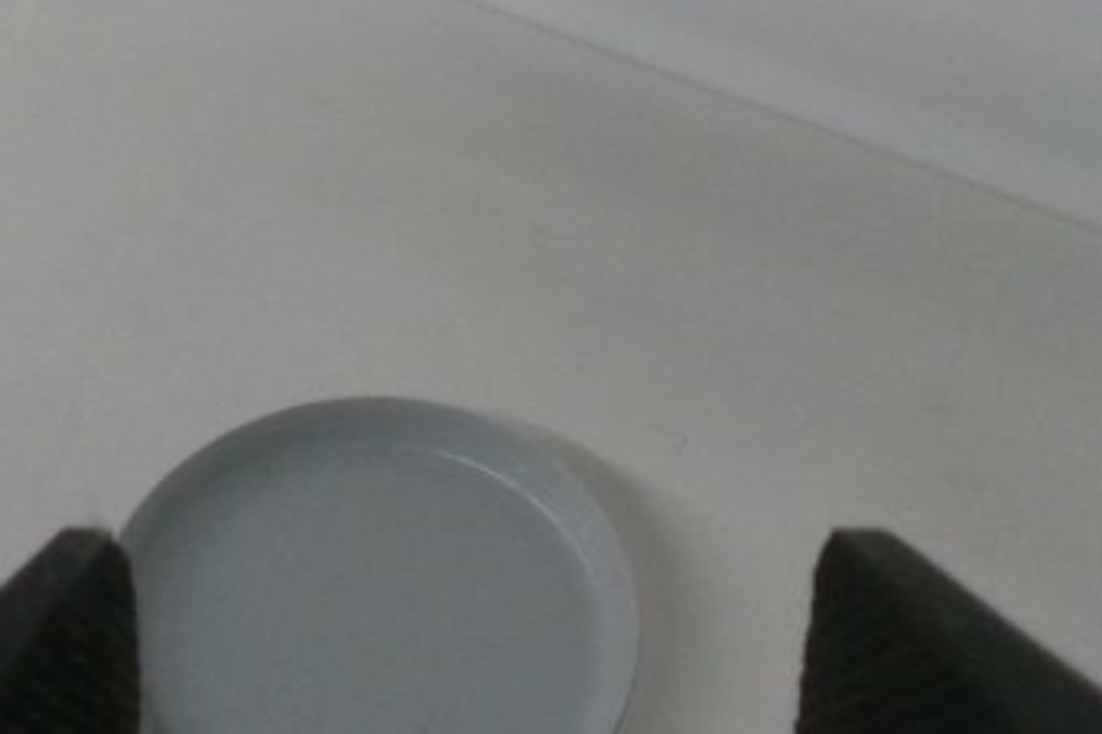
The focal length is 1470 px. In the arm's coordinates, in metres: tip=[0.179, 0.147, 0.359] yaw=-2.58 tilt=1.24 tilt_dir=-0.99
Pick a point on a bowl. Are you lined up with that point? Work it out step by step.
Bowl: pixel (381, 605)
Going straight down, the gripper lands: below the picture
Error right in the picture ≈ -0.033 m
Error up in the picture ≈ 0.251 m
Picture right, in the arm's axes = (cos(yaw), sin(yaw)) = (cos(-2.58), sin(-2.58)) = (-0.846, -0.533)
Picture up, in the arm's axes = (-sin(yaw), cos(yaw)) = (0.533, -0.846)
Move = error right × picture right + error up × picture up = -0.033 × (-0.846, -0.533) + 0.251 × (0.533, -0.846) = (0.162, -0.195) m
Goal = tip + move = (0.179, 0.147) + (0.162, -0.195) = (0.341, -0.048) m
Distance to move = √(0.162² + (-0.195)²) = 0.254 m
Lined up (within 0.02 m)? 0.254 ≥ 0.02, so no
